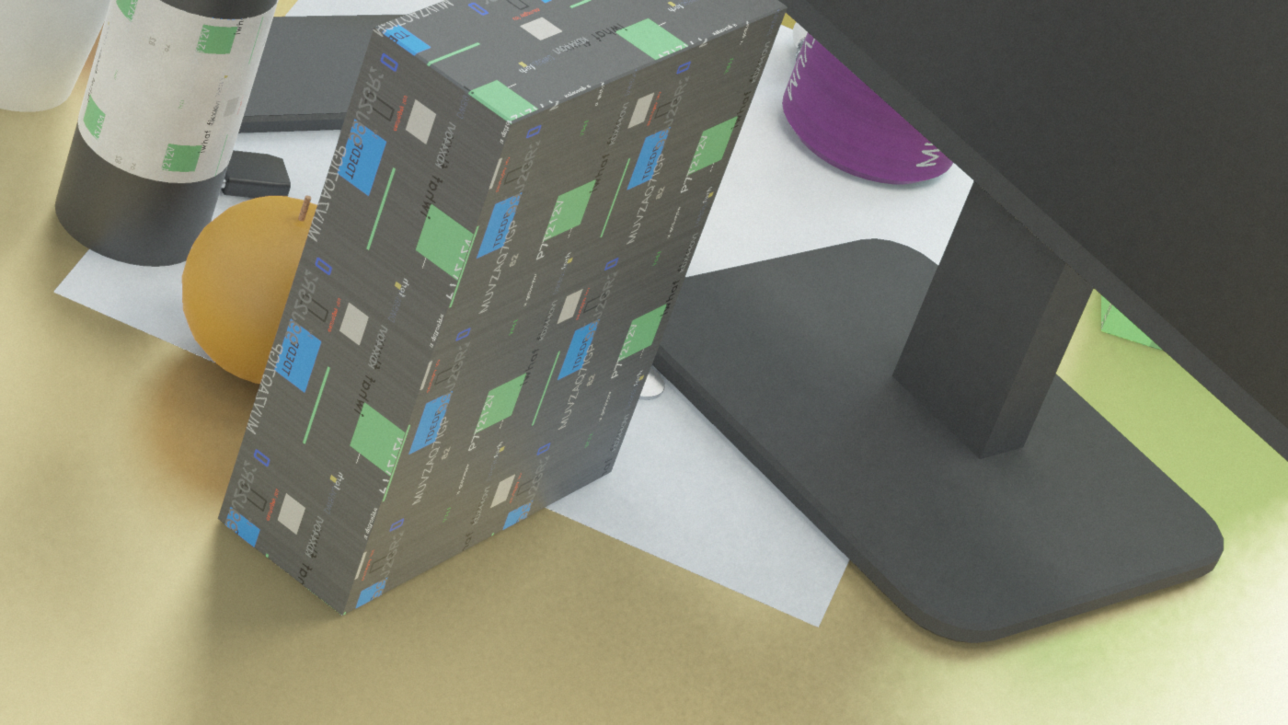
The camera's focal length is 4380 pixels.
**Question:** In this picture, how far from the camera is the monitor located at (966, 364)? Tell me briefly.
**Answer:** Looks like 5.7 ft.

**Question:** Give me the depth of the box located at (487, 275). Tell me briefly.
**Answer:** About 4.9 ft.

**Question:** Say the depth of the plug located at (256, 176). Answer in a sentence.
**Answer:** I'd say 5.7 ft.

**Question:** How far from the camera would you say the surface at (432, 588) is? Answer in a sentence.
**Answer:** It's about 5.2 ft away.

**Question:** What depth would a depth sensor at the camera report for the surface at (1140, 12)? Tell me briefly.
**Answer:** 5.3 ft.

